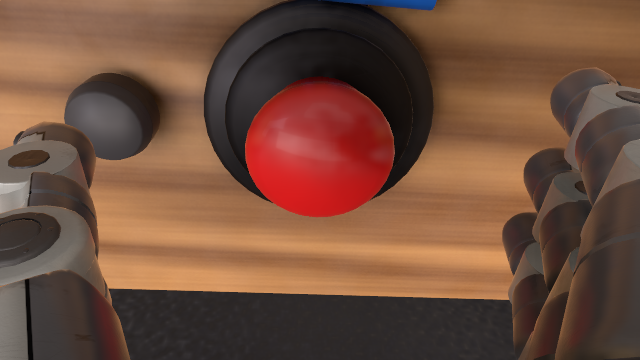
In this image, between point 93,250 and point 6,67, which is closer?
point 93,250

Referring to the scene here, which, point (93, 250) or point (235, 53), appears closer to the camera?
point (93, 250)

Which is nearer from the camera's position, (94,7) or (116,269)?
(94,7)

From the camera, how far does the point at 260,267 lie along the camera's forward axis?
0.332 metres

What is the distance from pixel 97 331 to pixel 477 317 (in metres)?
0.908

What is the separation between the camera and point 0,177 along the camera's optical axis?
0.117m

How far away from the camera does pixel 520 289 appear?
14.5cm

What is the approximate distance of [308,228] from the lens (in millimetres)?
312

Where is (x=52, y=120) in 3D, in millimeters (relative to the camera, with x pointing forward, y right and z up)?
(263, -166, 37)

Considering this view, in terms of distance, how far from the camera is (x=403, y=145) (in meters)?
0.257

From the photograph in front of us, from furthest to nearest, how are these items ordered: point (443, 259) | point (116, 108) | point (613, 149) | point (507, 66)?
point (443, 259) → point (507, 66) → point (116, 108) → point (613, 149)

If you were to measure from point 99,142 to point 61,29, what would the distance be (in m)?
0.066

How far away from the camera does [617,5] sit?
0.231m

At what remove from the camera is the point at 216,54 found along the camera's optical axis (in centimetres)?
24.2

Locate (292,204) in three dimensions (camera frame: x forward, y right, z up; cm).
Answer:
(22.6, -1.5, -1.3)

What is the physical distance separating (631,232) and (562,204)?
0.067 m

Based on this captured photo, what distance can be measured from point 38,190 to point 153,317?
80.3 centimetres

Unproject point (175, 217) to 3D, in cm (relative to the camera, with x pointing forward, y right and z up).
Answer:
(30.5, -10.4, -2.7)

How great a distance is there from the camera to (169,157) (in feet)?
0.913

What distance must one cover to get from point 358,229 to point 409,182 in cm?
5.3

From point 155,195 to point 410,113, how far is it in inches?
7.11

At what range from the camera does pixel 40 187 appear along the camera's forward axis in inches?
4.45

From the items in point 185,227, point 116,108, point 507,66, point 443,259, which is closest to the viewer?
point 116,108
